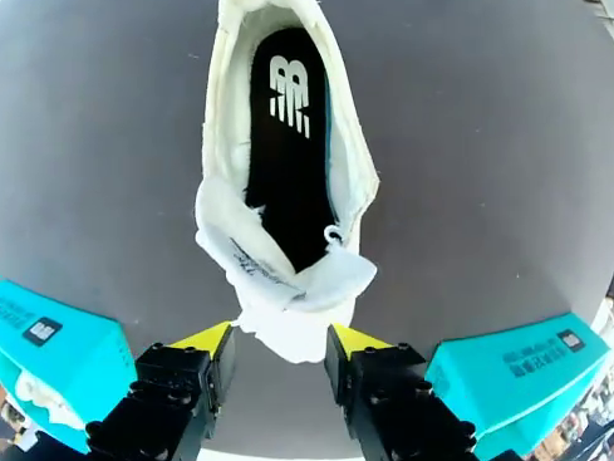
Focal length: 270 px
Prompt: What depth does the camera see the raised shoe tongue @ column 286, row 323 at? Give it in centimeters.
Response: Approx. 19 cm

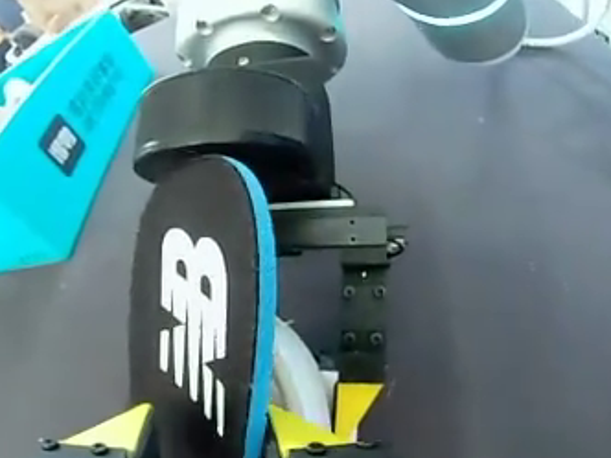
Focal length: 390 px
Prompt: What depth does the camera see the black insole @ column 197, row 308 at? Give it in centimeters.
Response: Approx. 10 cm

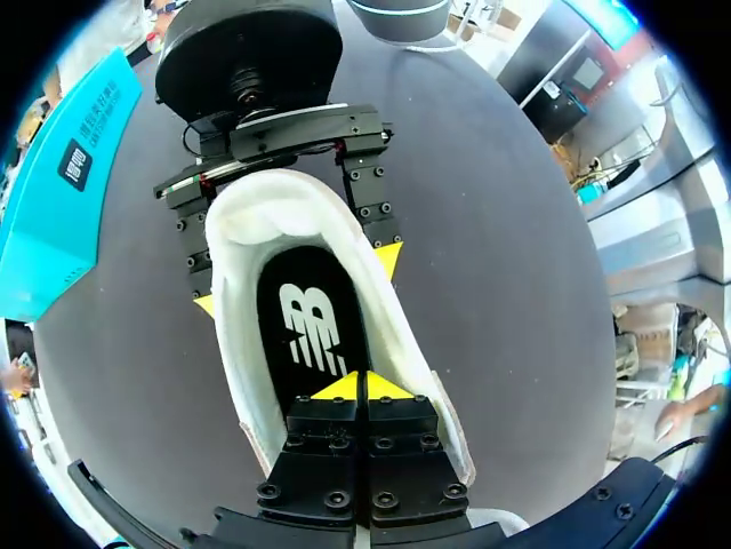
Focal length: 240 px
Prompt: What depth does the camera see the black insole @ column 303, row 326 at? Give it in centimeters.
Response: Approx. 13 cm

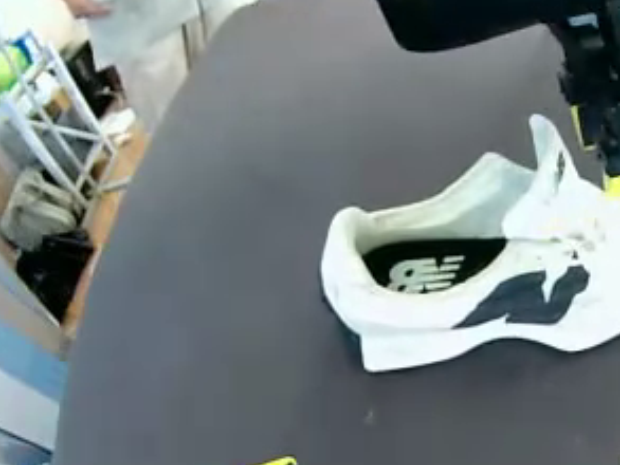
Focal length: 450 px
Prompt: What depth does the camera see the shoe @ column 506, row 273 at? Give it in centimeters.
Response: Approx. 24 cm

